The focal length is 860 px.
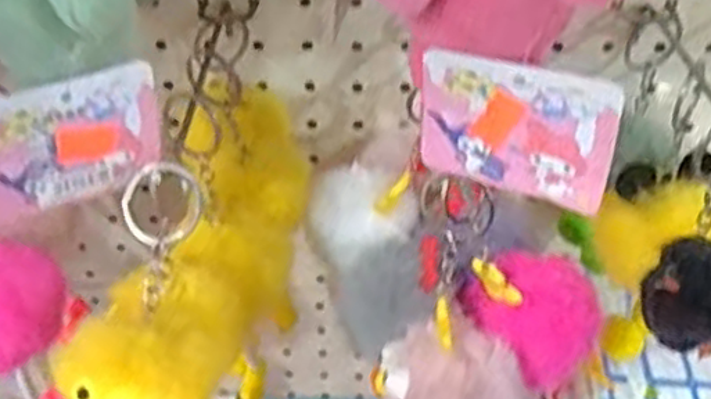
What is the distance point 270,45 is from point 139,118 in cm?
13.5

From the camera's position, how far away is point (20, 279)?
0.363 m

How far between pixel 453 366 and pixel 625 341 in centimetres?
11.9

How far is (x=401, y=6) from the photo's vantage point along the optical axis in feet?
0.851

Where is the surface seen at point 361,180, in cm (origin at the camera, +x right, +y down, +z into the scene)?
(0.2, -0.9, 41.2)

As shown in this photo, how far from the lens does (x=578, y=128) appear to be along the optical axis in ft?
0.908

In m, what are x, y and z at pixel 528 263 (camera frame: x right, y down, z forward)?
(0.075, 0.028, 0.380)

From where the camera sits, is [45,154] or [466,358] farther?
[466,358]

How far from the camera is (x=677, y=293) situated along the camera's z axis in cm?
35.4

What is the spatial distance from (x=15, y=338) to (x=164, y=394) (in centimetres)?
10.3

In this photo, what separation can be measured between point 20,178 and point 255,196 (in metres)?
0.124

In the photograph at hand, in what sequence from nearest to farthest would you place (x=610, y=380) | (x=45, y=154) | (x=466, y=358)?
(x=45, y=154) < (x=466, y=358) < (x=610, y=380)

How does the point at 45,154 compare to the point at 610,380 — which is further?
the point at 610,380

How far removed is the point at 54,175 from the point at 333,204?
0.472 feet

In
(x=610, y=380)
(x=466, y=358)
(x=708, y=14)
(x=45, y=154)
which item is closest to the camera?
(x=45, y=154)

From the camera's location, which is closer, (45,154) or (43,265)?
(45,154)

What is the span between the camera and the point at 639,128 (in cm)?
42.1

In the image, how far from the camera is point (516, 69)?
27.4 cm

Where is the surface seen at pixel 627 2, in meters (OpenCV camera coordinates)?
(0.128, -0.094, 0.410)

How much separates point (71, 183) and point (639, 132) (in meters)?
0.266

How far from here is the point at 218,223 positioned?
36.7 cm

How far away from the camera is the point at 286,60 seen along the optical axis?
437 millimetres

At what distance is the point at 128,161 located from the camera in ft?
1.031
